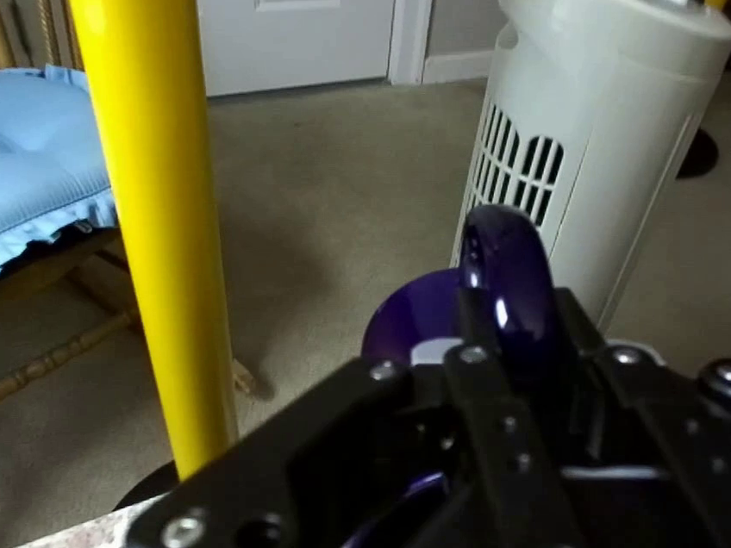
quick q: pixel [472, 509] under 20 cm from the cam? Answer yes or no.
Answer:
Yes
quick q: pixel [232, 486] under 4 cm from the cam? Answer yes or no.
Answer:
No
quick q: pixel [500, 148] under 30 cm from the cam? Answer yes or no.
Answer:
No
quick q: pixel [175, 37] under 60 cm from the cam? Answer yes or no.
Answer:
Yes
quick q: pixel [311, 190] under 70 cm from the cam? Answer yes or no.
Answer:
No
